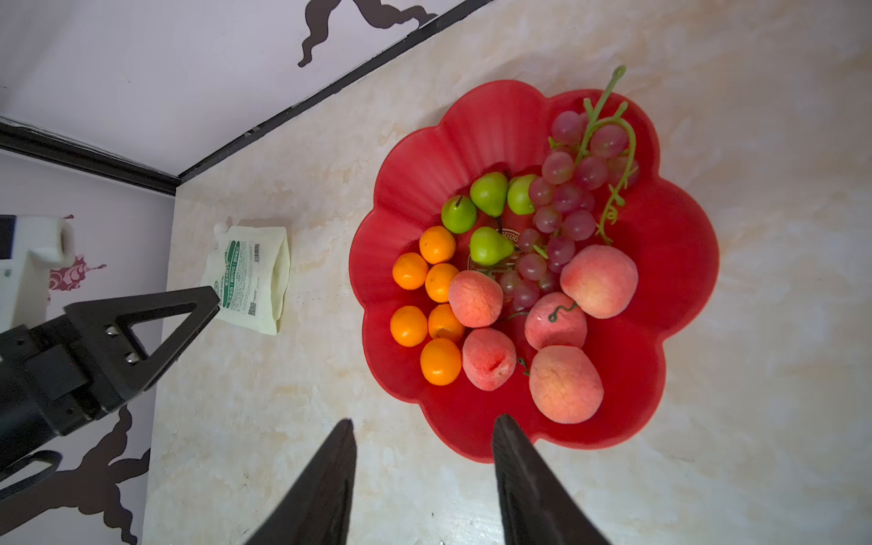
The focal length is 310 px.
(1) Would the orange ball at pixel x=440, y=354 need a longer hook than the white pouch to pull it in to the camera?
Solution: no
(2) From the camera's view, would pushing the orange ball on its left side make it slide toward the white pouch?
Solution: no
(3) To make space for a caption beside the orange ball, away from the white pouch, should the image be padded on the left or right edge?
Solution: right
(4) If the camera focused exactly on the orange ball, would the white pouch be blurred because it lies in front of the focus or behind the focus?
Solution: behind the focus
